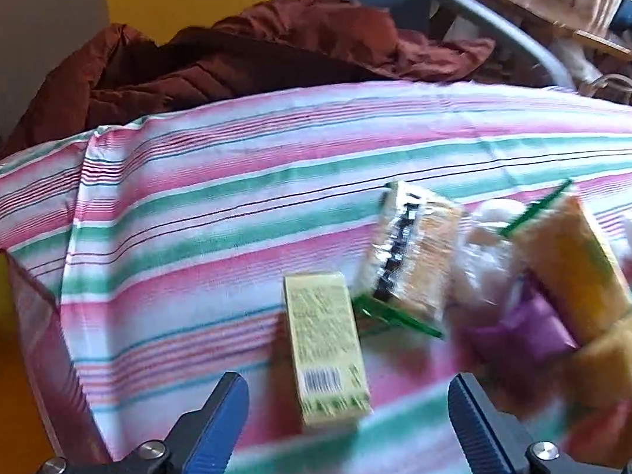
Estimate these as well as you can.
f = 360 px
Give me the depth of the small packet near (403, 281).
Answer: about 19.3 cm
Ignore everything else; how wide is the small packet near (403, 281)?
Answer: about 4.8 cm
